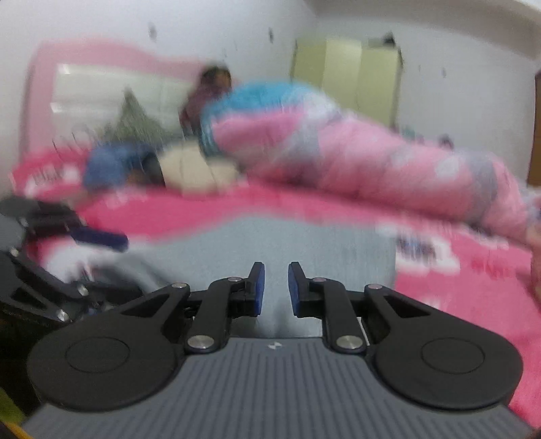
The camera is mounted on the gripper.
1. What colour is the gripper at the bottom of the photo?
The gripper is black.
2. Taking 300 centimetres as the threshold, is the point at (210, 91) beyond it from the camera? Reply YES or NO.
NO.
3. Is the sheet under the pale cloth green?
No, it's pink.
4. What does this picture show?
A black gripper is in front of a pale grey piece of cloth on a bed with a pink sheet, with a bunched-up blanket and other soft items behind it.
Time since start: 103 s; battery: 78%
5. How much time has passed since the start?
103 s have passed since the start.
